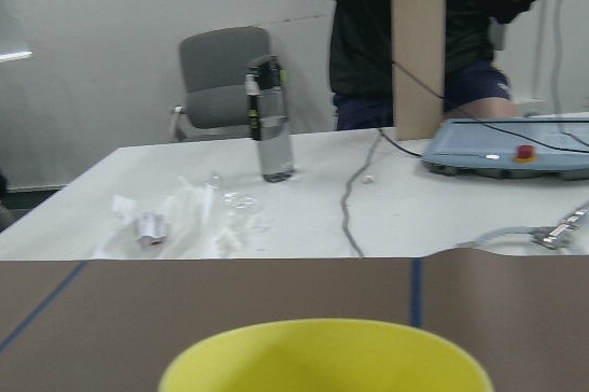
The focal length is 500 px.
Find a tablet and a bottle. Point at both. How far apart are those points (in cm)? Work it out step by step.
Tablet: pixel (522, 149), depth ≈ 84.6 cm
Bottle: pixel (275, 124), depth ≈ 96.5 cm
Difference across the image ≈ 42.4 cm
Depth difference = 96.5 - 84.6 = 11.9 cm
Distance = √(difference across the image² + depth difference²) = √(42.4² + 11.9²) = 44.0 cm
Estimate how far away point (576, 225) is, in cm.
68.1
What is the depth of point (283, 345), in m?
0.152
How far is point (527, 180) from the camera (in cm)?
85.6
